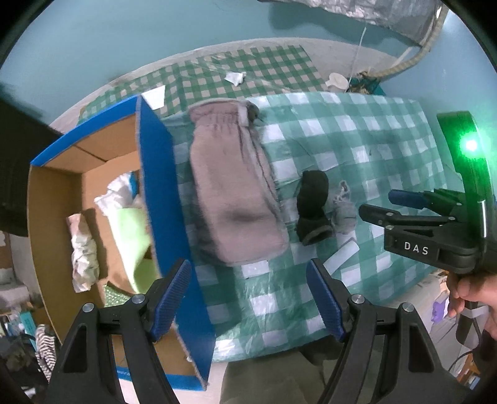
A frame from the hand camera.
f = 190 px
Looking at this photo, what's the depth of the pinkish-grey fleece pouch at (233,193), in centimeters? Approximately 21.2 cm
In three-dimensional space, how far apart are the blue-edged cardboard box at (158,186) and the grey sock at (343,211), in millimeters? Approximately 214 mm
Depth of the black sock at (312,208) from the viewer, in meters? Approximately 0.225 m
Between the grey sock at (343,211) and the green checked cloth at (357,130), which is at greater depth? The green checked cloth
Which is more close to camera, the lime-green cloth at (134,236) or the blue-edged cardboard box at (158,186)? The blue-edged cardboard box
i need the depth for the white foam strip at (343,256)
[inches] Approximately 9.3 in
